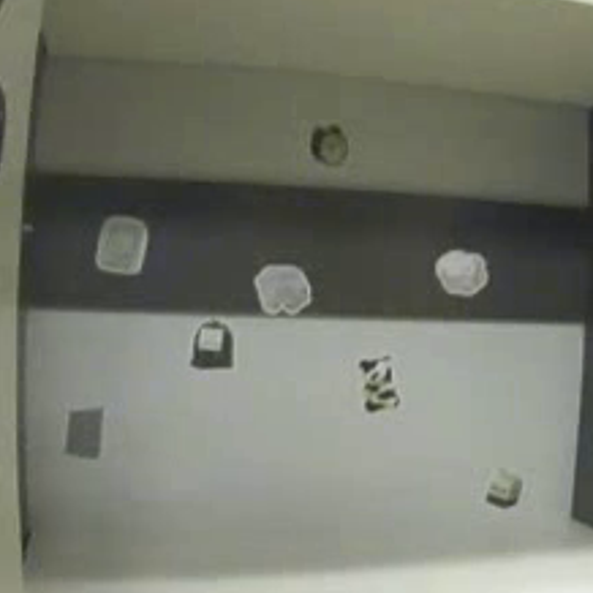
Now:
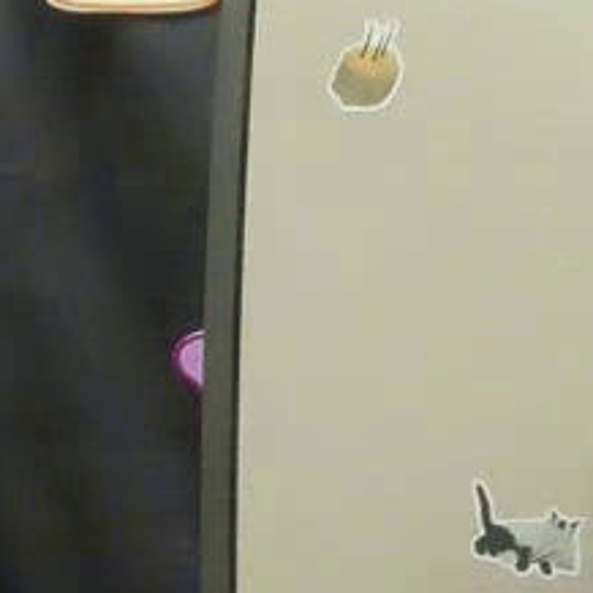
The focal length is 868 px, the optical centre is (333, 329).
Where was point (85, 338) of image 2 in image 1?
out of view
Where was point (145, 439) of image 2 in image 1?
out of view
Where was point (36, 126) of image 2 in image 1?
out of view
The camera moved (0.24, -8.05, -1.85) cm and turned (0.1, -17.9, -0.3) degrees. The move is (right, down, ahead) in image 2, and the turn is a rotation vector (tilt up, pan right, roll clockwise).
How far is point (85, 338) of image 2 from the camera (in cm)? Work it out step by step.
In image 1: out of view, so can't triangulate
Depth by eye ≈ 78.0 cm
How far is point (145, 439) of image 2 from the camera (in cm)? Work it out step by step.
In image 1: out of view, so can't triangulate
Depth by eye ≈ 78.7 cm
